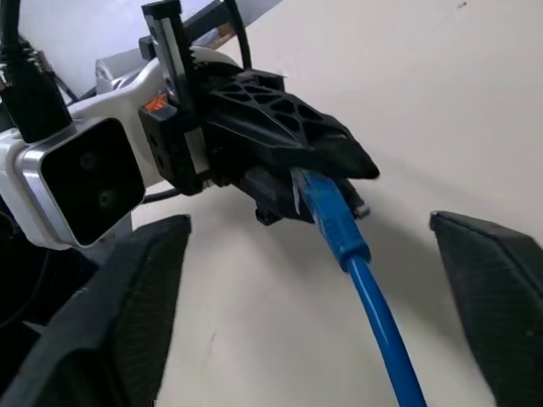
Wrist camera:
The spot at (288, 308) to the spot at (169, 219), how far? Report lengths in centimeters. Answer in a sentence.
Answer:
The Euclidean distance from the spot at (288, 308) to the spot at (169, 219) measures 13.2 cm.
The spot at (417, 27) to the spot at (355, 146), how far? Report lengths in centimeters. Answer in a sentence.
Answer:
The Euclidean distance from the spot at (417, 27) to the spot at (355, 146) measures 27.4 cm.
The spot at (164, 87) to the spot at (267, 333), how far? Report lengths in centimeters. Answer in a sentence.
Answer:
The Euclidean distance from the spot at (164, 87) to the spot at (267, 333) measures 13.4 cm.
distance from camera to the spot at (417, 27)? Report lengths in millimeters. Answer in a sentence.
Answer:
The spot at (417, 27) is at a depth of 341 mm.
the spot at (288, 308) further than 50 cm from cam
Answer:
no
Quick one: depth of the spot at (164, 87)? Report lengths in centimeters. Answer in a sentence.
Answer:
Measured from the camera, the spot at (164, 87) is 18.3 cm away.
